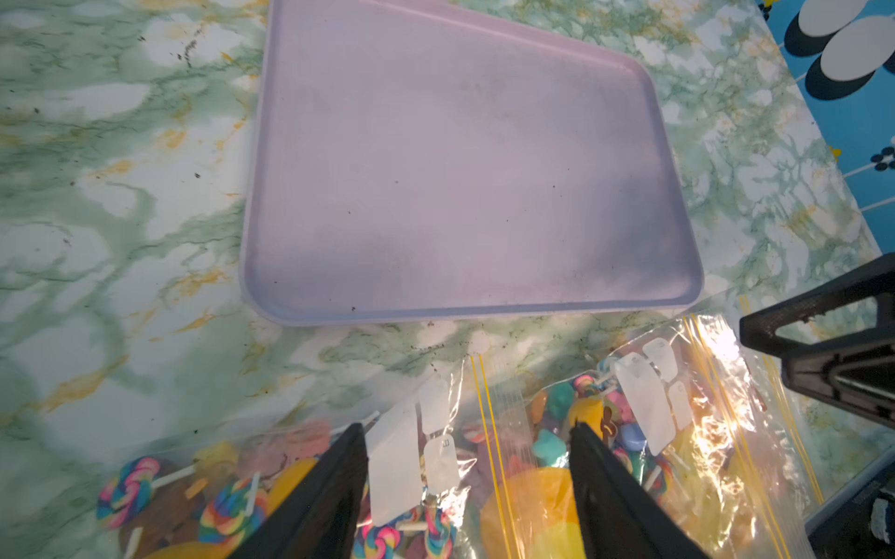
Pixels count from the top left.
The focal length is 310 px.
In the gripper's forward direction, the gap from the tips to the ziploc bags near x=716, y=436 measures 8.4 centimetres.
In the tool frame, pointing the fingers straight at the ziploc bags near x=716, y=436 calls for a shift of 18.0 centimetres right and 11.6 centimetres down.
